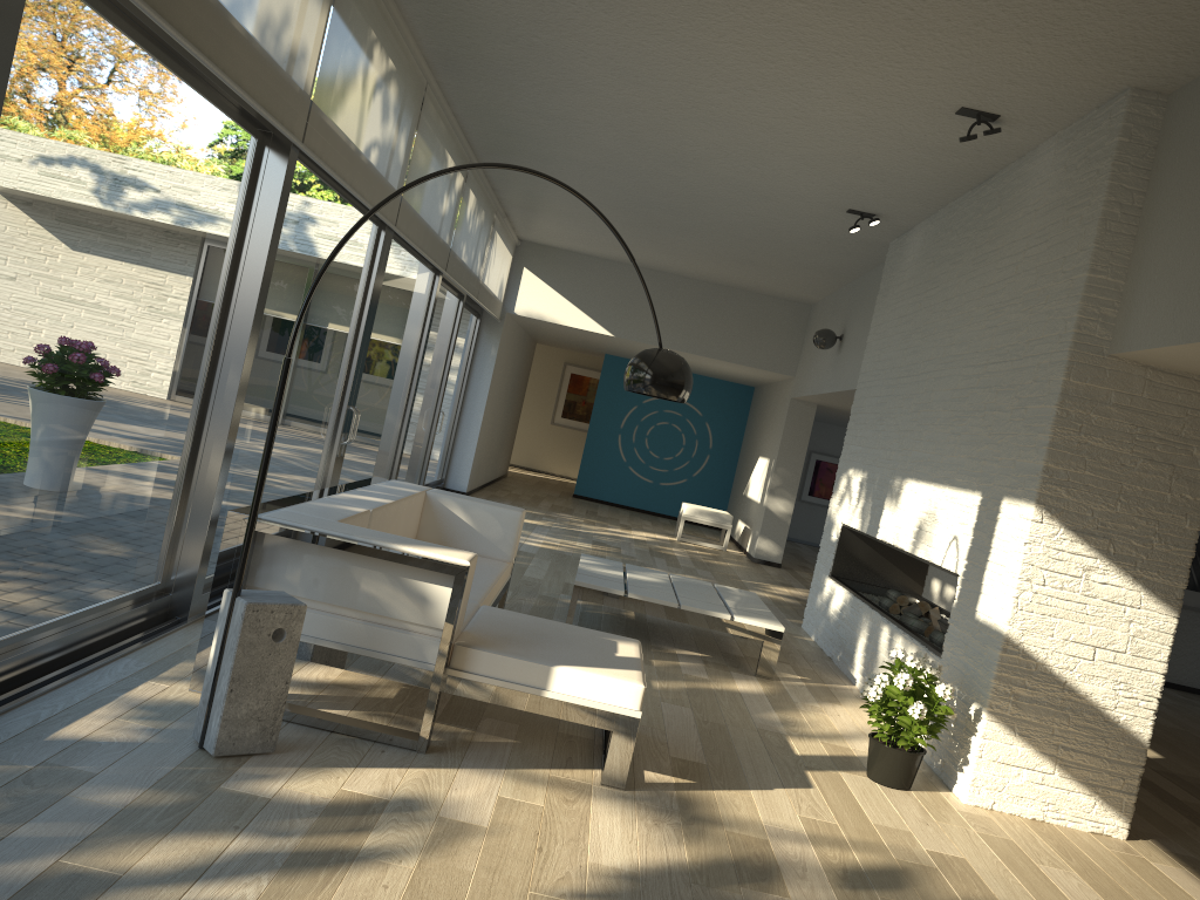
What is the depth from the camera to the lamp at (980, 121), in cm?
498.6
